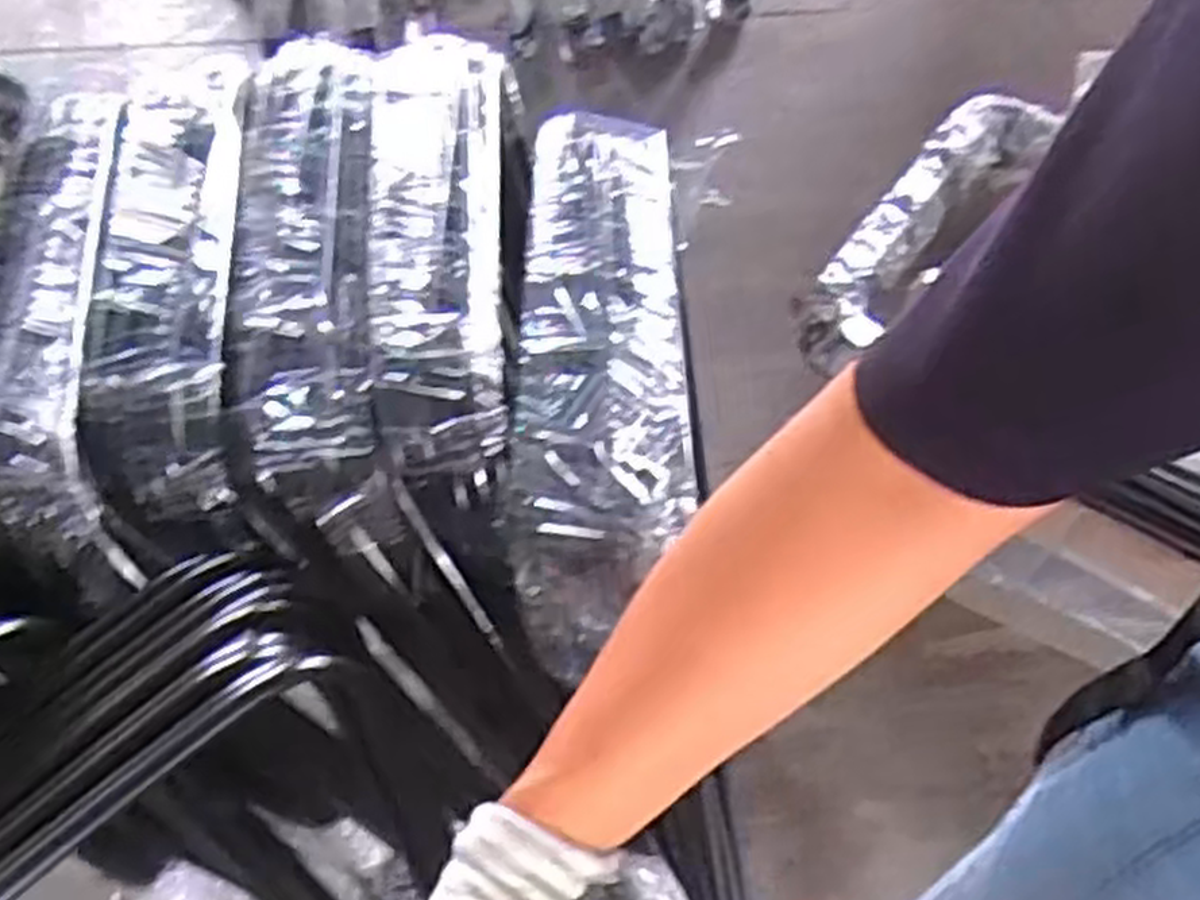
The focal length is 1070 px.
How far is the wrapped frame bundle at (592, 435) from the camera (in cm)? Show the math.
Edges: (573, 114), (573, 688)
Actual size: about 28.7 cm
Size in the image = 688 - 114 = 574 px
Distance = focal length * actual size / size in the image = 1070 * 28.7 / 574 = 53.5 cm
